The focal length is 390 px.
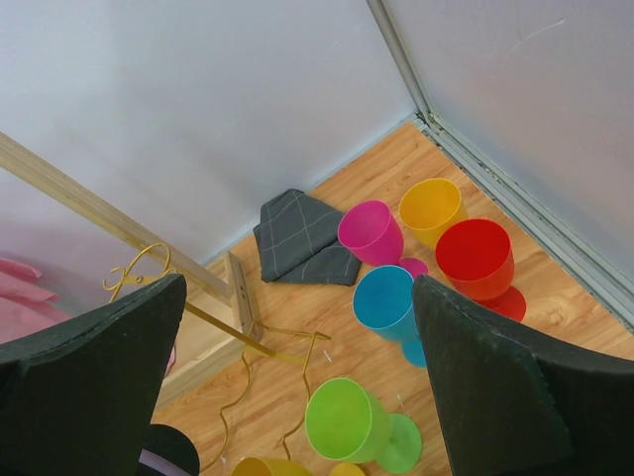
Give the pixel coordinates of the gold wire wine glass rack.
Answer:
(245, 342)

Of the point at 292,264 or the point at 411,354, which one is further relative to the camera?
the point at 292,264

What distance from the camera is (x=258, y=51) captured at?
0.740 meters

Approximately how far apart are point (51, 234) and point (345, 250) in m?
0.670

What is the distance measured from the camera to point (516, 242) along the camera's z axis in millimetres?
588

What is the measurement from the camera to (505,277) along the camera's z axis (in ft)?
1.408

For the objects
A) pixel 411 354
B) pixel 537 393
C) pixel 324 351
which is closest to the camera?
pixel 537 393

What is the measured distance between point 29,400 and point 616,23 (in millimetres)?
399

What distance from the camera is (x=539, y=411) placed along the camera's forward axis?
0.224ft

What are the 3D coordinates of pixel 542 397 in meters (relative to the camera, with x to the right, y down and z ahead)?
(0.040, 0.029, 0.068)

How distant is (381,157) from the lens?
865 mm

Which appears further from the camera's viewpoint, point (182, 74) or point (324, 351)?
point (182, 74)

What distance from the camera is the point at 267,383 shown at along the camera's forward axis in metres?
0.695

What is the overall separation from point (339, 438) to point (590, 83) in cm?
44.5

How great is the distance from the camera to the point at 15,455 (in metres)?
0.068

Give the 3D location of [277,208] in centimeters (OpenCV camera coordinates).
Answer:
(-8.7, -6.4, 92.6)

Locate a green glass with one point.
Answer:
[347,421]

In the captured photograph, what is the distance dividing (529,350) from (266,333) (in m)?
0.717

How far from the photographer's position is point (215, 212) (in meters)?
0.949
